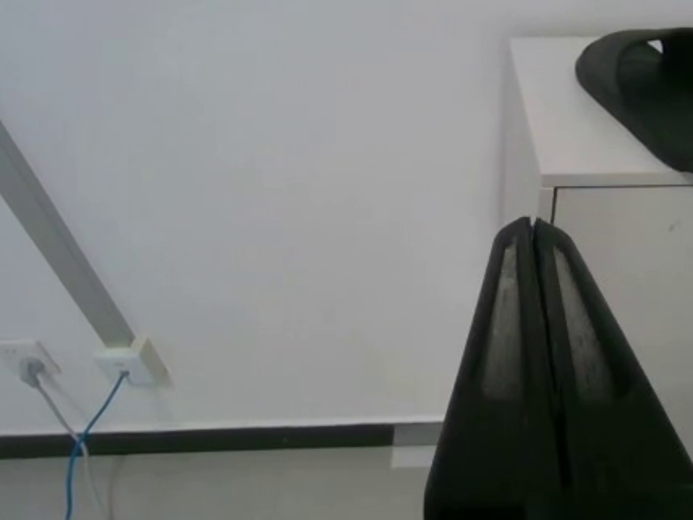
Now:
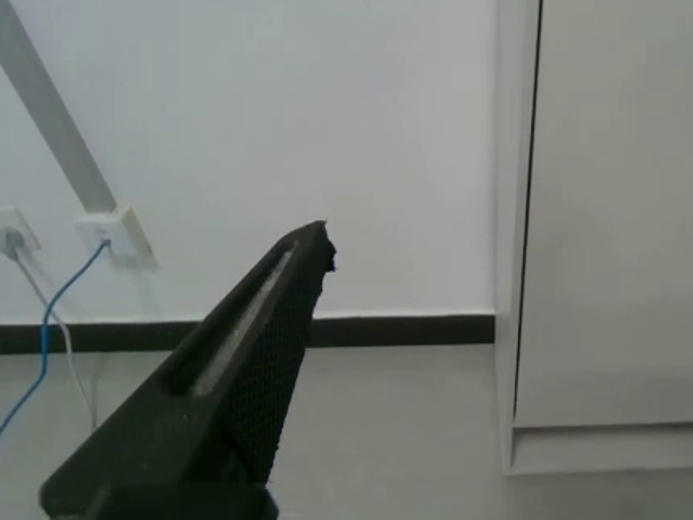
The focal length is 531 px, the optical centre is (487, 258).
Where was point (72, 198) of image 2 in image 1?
[91, 334]
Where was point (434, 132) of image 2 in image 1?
[440, 278]
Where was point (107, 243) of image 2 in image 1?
[126, 374]
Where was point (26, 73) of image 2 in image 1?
[49, 241]
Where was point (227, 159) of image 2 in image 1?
[241, 302]
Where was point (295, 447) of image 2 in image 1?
out of view
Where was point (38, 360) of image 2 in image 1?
[57, 462]
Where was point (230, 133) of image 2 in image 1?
[244, 281]
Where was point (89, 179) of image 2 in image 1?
[108, 320]
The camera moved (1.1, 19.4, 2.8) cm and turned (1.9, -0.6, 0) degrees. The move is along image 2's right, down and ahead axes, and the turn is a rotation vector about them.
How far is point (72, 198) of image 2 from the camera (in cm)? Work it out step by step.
Same point in image 1: (91, 334)
Lens distortion: small
With the camera's turn undone = (91, 334) rotated by (-1.9, 0.6, 0) degrees = (98, 351)
Parallax in y = 351 - 198 = 153 px
Pixels from centre = 351 - 258 = 93 px
Depth = (focal length * move down - pixels from centre * move ahead) / parallax = (531 * 19.4 - 93 * 2.8) / 153 = (10301.4 - 260.4) / 153 = 10041 / 153 = 65.6 cm
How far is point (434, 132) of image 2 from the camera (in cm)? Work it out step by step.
Same point in image 1: (440, 278)
Lens distortion: small
With the camera's turn undone = (440, 278) rotated by (-1.9, 0.6, 0) degrees = (446, 296)
Parallax in y = 296 - 132 = 164 px
Pixels from centre = 296 - 258 = 38 px
Depth = (focal length * move down - pixels from centre * move ahead) / parallax = (531 * 19.4 - 38 * 2.8) / 164 = (10301.4 - 106.4) / 164 = 10195 / 164 = 62.2 cm
